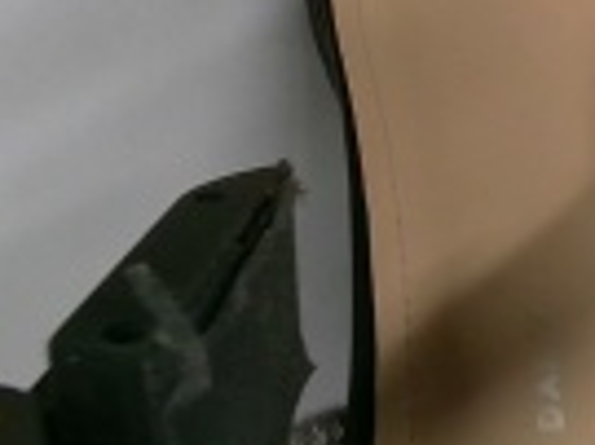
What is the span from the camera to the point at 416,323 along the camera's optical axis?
5.15 inches

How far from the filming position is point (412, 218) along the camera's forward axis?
0.452 feet

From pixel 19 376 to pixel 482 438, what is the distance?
0.086 meters

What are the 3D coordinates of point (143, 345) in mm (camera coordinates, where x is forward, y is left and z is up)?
(75, 11, -9)

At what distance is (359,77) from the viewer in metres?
0.149

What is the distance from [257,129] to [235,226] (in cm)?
8.7

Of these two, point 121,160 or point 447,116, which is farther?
point 121,160

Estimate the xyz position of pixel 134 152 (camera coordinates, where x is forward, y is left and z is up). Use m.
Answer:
(0.179, 0.027, 0.013)

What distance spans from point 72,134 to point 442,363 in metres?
0.085

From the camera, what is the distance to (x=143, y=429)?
7.4 cm

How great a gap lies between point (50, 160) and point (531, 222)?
0.289ft

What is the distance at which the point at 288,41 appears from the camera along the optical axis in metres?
0.180

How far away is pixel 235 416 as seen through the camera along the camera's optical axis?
0.086 metres

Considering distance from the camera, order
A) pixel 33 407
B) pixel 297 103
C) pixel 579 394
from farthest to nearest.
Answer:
pixel 297 103 > pixel 579 394 > pixel 33 407

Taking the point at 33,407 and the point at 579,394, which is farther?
the point at 579,394

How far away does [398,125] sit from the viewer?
145mm

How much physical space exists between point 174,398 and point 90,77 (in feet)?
0.379

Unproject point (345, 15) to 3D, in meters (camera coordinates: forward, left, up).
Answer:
(0.153, -0.008, 0.033)

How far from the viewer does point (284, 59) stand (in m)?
0.179

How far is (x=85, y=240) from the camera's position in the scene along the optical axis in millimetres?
177

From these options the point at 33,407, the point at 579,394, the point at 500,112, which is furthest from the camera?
the point at 500,112

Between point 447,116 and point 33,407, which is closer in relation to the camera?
point 33,407

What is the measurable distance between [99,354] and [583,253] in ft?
0.258
